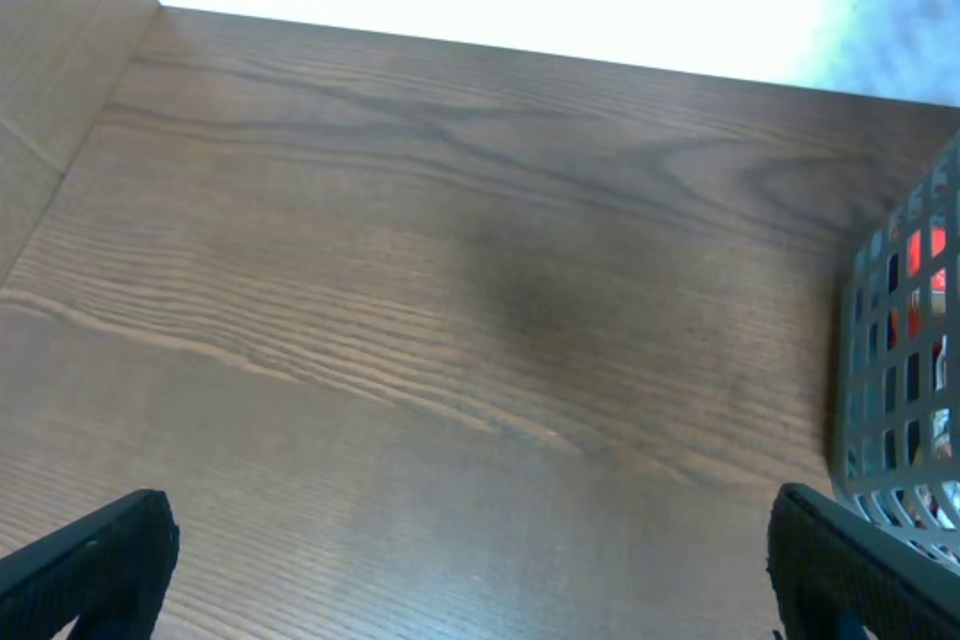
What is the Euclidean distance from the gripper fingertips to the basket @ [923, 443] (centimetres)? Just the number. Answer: 28.0
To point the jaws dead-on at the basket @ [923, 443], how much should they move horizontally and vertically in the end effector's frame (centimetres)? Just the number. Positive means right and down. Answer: (22.2, 9.5)
